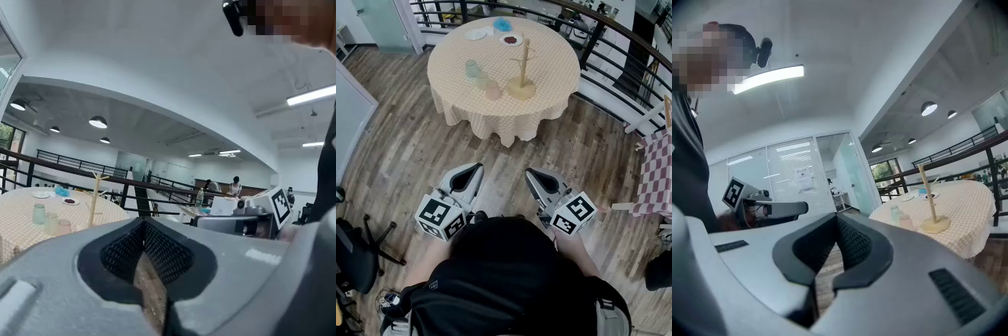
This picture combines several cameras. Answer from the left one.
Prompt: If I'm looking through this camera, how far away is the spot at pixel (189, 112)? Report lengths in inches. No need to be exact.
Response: 75in

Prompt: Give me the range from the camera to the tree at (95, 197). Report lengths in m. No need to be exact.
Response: 0.52m

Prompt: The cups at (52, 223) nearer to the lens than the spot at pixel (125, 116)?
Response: yes

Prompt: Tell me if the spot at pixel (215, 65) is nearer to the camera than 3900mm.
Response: yes

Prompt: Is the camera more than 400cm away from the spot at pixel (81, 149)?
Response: yes

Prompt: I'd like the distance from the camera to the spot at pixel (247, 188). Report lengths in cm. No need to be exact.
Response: 529cm

